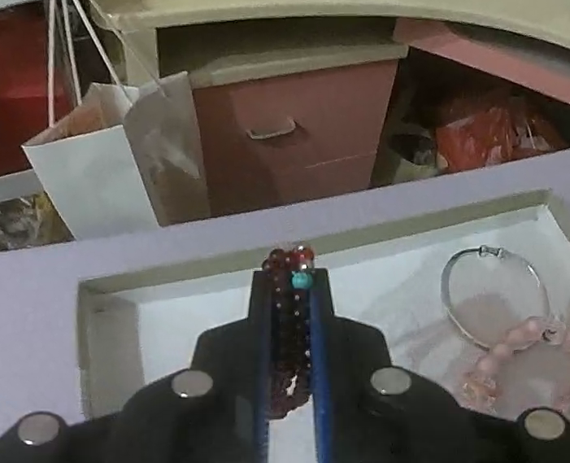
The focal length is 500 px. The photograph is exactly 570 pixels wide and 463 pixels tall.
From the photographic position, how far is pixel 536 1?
1.976ft

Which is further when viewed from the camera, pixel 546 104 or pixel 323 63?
pixel 546 104

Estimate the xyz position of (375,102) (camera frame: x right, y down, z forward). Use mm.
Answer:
(135, -191, 718)

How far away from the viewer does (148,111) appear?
51.4 centimetres

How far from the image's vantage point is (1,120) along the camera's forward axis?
484mm

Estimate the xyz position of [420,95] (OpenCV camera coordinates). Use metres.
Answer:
(0.285, -0.279, 0.989)

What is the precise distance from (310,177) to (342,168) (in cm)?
5.9

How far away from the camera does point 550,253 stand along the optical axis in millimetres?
300

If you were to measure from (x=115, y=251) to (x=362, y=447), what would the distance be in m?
0.242

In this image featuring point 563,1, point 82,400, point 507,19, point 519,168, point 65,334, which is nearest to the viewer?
point 82,400

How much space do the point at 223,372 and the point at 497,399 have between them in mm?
209

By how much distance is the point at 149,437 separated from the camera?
65mm

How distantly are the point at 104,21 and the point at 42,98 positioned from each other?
4.27 inches

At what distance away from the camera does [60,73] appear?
0.467 metres

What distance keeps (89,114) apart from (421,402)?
1.676ft

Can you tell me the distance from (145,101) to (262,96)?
179 mm

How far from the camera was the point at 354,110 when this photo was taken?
0.715m

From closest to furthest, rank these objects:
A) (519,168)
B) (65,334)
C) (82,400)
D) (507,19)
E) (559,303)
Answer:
(82,400) → (65,334) → (559,303) → (519,168) → (507,19)

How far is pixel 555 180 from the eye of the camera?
35.0 centimetres

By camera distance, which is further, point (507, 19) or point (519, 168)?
point (507, 19)

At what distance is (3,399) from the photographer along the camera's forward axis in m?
0.220

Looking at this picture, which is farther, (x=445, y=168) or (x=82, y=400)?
(x=445, y=168)

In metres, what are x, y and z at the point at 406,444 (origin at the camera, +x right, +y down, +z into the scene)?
(0.017, 0.031, 0.067)
